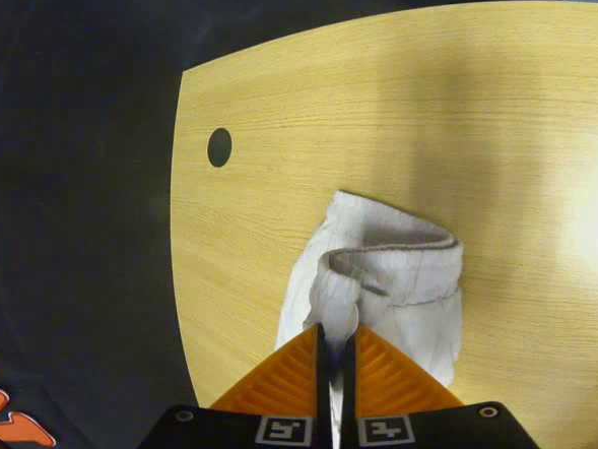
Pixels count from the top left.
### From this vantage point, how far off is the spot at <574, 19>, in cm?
~13.9 cm

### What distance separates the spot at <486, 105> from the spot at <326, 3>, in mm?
~470 mm

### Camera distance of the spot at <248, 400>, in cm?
~9.1 cm

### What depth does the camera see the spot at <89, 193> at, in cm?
~42.2 cm

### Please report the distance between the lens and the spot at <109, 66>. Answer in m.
~0.407 m

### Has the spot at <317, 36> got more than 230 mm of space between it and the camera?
yes

